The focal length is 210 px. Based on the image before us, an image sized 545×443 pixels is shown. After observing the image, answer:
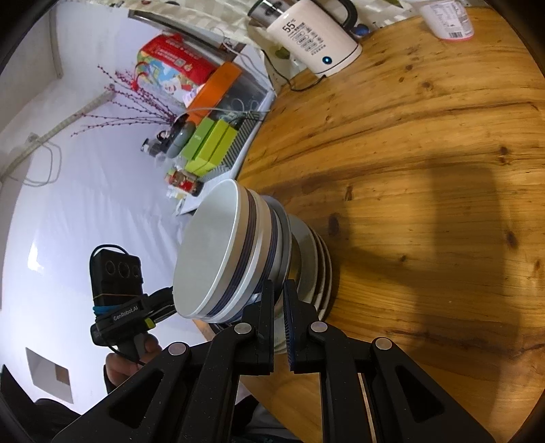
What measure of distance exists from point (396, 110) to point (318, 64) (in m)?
0.269

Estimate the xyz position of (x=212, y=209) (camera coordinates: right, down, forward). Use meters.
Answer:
(-0.054, -0.020, 0.183)

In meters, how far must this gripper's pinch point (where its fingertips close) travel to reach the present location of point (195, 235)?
0.102

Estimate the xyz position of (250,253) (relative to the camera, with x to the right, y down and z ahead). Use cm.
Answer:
(-1.2, 1.2, 11.9)

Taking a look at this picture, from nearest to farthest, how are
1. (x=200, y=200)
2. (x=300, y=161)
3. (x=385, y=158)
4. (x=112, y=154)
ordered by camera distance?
(x=385, y=158) → (x=300, y=161) → (x=200, y=200) → (x=112, y=154)

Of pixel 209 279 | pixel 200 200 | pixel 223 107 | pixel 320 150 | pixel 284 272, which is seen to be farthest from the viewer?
pixel 200 200

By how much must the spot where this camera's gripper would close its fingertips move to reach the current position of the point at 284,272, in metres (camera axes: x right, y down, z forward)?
(0.007, -0.011, 0.002)

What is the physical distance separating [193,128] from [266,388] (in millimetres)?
729

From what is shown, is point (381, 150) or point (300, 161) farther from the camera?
point (300, 161)

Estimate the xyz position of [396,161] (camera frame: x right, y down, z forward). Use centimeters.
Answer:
(12.5, -7.1, 17.6)

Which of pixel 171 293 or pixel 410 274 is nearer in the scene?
pixel 410 274

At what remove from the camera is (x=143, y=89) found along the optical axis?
0.716 m

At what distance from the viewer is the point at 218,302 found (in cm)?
11.5

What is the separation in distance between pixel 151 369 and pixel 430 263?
175 millimetres

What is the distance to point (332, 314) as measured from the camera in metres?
0.173

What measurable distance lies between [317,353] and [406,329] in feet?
0.325

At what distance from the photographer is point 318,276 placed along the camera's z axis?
0.166m

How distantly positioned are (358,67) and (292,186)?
0.938ft

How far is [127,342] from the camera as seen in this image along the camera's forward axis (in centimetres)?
17.7

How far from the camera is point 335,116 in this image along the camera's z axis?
0.287 metres

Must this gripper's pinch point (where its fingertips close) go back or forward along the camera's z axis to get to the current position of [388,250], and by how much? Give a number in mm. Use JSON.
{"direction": "forward", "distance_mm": 26}

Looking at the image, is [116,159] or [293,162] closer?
[293,162]

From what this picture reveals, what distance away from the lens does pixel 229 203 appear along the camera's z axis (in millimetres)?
170

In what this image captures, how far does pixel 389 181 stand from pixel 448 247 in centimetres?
8.8

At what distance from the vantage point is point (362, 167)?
0.691ft

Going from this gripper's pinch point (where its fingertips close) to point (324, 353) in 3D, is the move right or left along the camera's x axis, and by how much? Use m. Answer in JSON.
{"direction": "right", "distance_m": 0.017}

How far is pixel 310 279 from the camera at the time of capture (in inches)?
6.40
